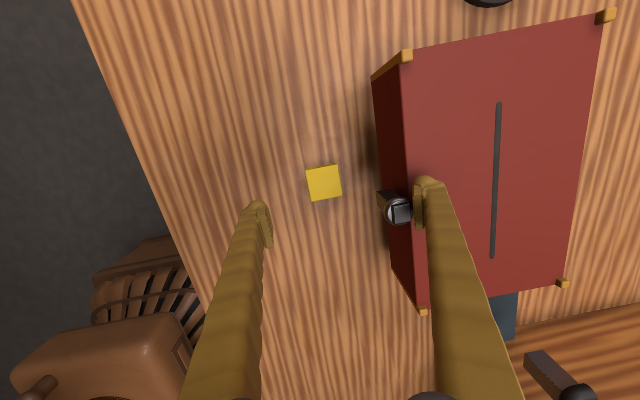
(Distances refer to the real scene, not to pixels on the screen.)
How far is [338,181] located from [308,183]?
0.045 metres

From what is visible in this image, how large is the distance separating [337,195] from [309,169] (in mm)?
58

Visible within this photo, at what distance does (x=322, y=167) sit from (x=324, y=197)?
46 millimetres

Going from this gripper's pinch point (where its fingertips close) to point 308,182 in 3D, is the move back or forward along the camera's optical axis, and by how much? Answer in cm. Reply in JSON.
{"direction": "forward", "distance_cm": 10.9}

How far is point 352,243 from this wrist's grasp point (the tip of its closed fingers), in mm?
181

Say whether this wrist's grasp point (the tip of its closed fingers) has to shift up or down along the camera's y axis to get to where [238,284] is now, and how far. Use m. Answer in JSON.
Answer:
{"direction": "down", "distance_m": 0.034}

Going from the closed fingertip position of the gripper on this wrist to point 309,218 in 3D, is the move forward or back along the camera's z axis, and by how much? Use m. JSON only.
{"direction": "forward", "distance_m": 0.145}

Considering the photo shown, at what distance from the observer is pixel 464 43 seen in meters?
0.194

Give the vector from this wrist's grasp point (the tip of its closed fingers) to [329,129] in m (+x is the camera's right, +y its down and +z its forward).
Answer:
(-0.005, -0.111, 0.105)

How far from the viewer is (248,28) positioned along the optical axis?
29.5cm

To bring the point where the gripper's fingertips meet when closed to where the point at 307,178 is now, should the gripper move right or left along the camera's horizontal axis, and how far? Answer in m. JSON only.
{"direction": "left", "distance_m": 0.038}

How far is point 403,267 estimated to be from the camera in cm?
29.6

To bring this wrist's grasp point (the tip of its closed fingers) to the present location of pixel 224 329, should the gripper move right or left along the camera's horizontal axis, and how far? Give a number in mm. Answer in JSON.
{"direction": "left", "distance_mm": 55}

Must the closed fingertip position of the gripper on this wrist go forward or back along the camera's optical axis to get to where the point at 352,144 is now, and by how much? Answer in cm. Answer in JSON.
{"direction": "forward", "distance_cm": 11.3}

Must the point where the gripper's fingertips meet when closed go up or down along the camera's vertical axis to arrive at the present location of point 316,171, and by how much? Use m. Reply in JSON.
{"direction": "up", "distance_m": 0.049}

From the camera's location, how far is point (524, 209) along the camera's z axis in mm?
244

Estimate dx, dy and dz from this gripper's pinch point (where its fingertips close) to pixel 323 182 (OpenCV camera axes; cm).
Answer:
(-1.4, -3.3, 11.0)

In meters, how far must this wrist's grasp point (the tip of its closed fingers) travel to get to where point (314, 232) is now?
0.163

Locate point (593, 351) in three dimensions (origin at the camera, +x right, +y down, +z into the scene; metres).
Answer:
(0.485, 0.268, 0.405)

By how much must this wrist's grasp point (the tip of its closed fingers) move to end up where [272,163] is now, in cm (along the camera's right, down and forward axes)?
(-9.2, -6.3, 11.5)
